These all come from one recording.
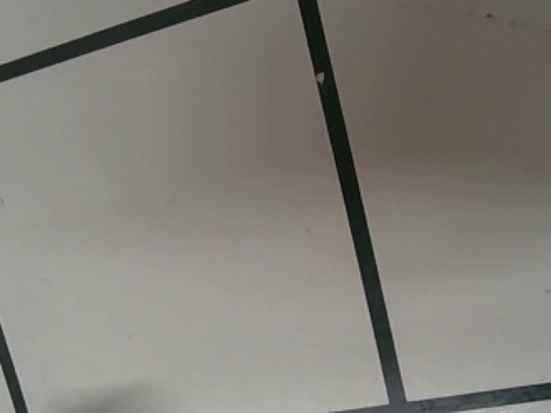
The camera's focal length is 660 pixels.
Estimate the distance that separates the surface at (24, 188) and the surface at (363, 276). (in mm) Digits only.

87

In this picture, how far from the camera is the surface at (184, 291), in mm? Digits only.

159

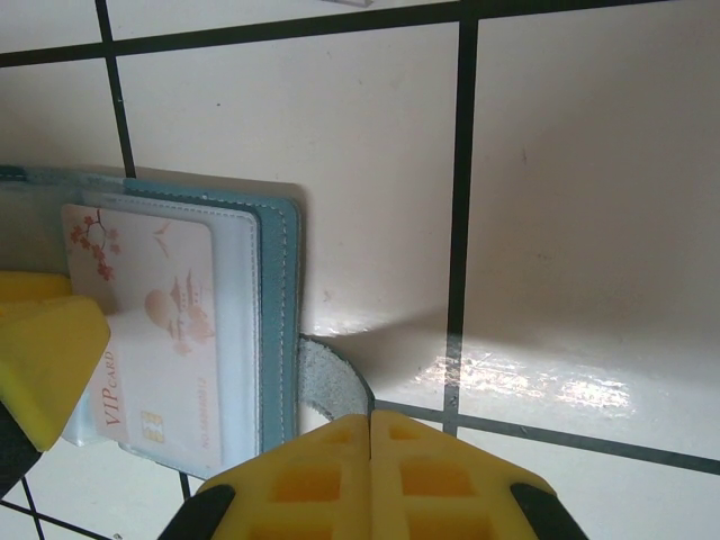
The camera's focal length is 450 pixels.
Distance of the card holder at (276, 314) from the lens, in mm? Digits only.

126

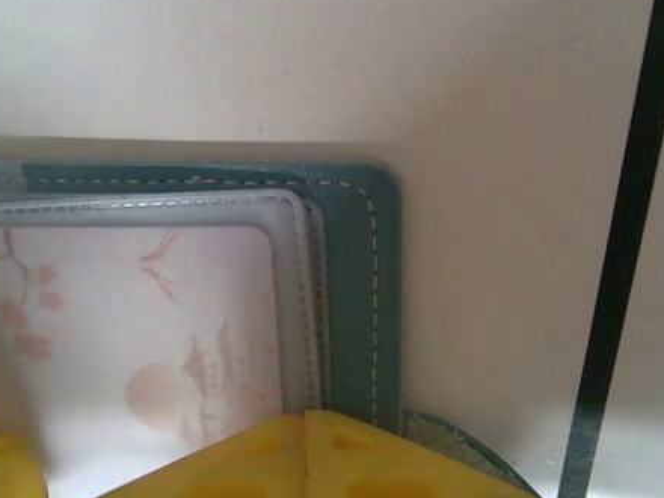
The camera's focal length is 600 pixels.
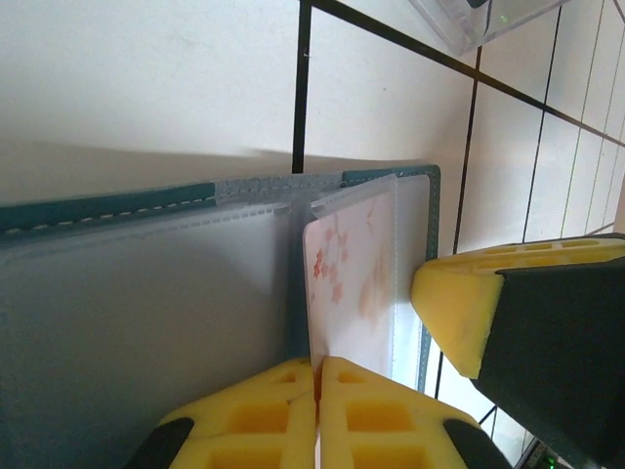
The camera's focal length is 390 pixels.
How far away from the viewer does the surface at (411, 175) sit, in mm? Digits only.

137

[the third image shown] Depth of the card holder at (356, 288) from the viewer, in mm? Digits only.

86

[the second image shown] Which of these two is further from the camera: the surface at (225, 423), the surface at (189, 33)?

surface at (225, 423)

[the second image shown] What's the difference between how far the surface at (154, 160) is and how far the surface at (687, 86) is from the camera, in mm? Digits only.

47

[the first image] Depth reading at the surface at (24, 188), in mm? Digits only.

163

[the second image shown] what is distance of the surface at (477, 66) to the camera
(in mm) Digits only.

95

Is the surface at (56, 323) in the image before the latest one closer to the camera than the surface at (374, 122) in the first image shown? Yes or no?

yes

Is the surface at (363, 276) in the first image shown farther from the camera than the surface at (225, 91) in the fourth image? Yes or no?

yes

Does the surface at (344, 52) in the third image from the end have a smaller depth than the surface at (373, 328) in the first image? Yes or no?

yes

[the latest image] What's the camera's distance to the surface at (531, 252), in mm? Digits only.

128

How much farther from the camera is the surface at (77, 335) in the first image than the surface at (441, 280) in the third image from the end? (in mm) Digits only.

54

